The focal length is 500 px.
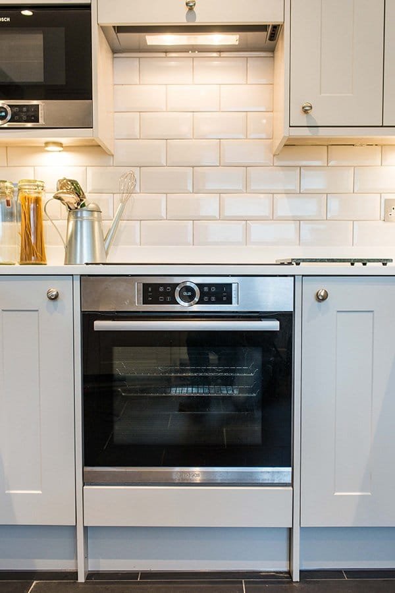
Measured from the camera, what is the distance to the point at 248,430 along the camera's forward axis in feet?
5.02

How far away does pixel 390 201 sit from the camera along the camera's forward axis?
6.69 feet

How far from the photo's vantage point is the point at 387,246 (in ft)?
6.73

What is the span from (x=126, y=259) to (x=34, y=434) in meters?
0.81

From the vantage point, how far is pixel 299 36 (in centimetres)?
171

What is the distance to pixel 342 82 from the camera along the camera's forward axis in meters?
1.72

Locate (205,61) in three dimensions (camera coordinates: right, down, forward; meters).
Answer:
(0.03, -0.95, 2.01)

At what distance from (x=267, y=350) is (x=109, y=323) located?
0.49 meters

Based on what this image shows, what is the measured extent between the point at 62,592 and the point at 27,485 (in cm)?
33

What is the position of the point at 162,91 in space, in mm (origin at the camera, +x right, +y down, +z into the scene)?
(-141, -839, 2029)

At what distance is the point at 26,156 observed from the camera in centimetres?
206

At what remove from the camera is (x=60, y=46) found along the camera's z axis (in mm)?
1755

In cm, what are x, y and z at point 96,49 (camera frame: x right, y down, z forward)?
(-36, -87, 174)

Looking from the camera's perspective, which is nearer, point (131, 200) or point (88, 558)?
point (88, 558)

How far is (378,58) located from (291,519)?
1559 mm

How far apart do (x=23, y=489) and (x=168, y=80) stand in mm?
1612

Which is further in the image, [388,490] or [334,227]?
[334,227]

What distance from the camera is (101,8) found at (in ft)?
5.64

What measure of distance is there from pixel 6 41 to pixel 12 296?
0.94 metres

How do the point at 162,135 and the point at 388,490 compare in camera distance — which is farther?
the point at 162,135

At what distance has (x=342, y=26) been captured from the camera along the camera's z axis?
171 centimetres
